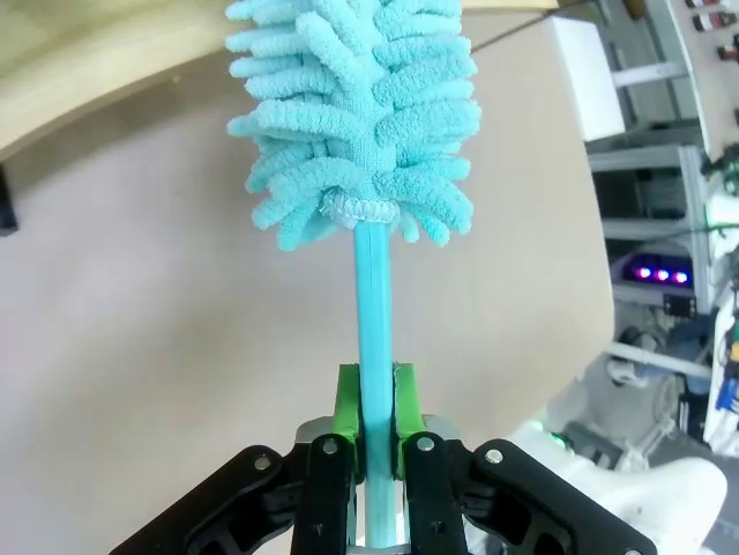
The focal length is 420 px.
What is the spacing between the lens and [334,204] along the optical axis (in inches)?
4.41

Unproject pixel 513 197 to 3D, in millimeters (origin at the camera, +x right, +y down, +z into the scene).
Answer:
(155, -94, 431)

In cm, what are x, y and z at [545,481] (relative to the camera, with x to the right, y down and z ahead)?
(4.3, 4.8, 8.9)

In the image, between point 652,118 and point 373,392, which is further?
point 652,118

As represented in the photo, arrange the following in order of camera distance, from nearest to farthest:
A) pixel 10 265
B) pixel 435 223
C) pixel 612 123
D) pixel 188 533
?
pixel 188 533, pixel 435 223, pixel 10 265, pixel 612 123

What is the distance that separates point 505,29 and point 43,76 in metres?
0.455

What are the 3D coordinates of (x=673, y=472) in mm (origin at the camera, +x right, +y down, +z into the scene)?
(403, 250, 413)

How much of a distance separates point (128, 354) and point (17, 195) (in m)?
0.153

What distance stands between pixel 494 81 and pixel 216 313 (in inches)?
14.23

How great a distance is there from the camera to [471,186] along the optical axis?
1.326ft

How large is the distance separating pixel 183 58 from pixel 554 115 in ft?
1.463

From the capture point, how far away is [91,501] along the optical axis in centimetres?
27.5

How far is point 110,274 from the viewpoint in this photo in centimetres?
27.1

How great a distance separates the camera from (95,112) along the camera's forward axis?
0.248 metres

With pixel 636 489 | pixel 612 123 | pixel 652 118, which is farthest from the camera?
pixel 652 118

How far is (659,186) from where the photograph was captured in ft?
5.199

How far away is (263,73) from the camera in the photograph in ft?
0.370

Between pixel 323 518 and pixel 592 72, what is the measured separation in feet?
4.856

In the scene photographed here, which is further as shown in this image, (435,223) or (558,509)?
(435,223)

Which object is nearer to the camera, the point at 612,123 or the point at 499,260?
the point at 499,260

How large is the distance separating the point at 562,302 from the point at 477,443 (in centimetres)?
20.5

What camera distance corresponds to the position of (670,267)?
159.6 cm

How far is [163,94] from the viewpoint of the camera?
0.885 feet
